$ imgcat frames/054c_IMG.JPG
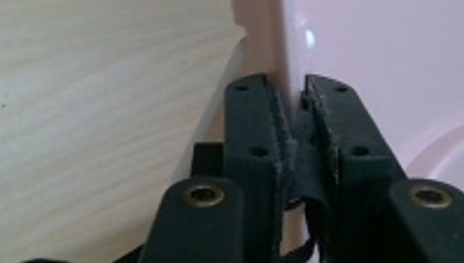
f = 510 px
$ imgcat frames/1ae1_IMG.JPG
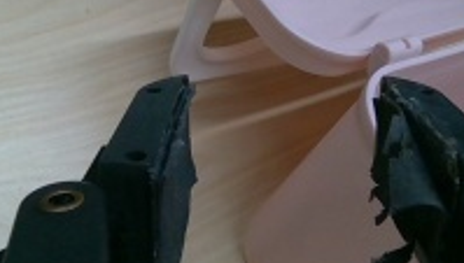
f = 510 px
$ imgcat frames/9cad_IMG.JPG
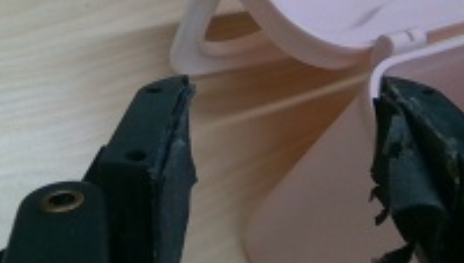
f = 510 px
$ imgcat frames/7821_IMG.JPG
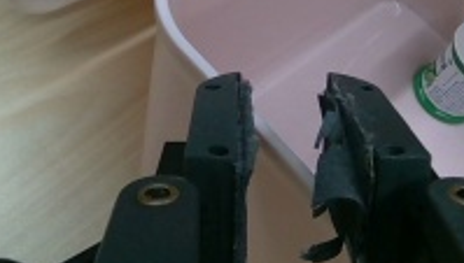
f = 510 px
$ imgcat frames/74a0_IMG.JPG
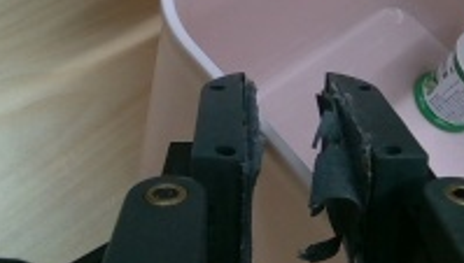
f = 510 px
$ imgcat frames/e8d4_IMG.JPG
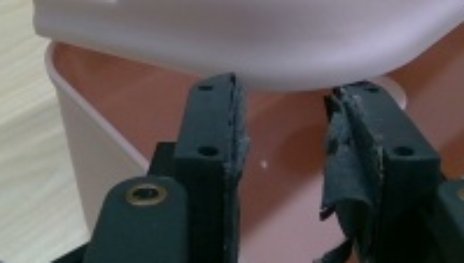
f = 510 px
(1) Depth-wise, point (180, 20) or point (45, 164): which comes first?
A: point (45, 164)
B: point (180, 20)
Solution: B
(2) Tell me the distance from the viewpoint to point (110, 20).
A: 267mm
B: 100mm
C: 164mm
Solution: C
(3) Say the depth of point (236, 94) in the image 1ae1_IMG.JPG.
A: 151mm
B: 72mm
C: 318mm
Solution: C
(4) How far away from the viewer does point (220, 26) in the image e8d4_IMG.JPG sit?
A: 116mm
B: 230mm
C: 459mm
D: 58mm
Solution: A
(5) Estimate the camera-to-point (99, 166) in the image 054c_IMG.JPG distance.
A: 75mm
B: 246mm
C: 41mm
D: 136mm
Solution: B
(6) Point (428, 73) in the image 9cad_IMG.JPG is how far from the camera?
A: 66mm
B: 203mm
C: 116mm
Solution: B
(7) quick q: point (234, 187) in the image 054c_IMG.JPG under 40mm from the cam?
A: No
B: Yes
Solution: A
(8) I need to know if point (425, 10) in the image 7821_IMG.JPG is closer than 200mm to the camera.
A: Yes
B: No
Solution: B
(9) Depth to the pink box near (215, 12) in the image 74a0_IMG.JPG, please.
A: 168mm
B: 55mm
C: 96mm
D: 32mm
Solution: A
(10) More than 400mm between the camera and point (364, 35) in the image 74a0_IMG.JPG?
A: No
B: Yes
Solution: A
